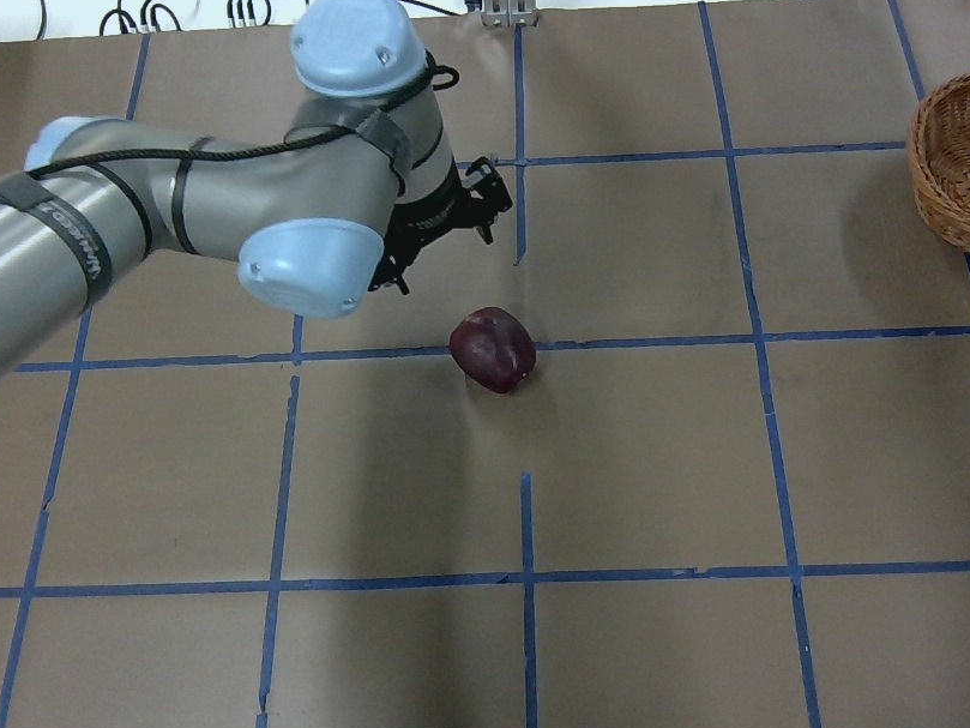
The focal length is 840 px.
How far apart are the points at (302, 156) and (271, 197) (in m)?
0.03
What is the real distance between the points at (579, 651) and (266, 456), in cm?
36.3
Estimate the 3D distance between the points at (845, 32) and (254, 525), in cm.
90.1
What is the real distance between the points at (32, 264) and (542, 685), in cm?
54.0
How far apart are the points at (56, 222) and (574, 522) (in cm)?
52.8
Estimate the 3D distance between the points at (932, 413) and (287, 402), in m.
0.65
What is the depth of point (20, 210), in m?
0.42
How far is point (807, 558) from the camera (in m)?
0.78
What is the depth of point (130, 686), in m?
0.77
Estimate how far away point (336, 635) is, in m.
0.77
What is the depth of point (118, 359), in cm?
90.4
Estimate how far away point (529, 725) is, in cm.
73.1
